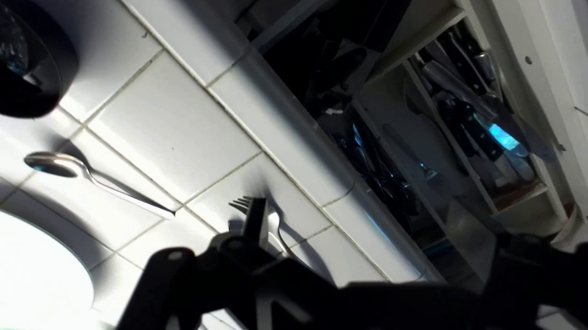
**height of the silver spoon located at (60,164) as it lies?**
2.3 centimeters

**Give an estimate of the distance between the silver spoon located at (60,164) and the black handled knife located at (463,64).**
42.7 centimeters

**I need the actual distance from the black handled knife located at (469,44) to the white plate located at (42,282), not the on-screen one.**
55.7 centimeters

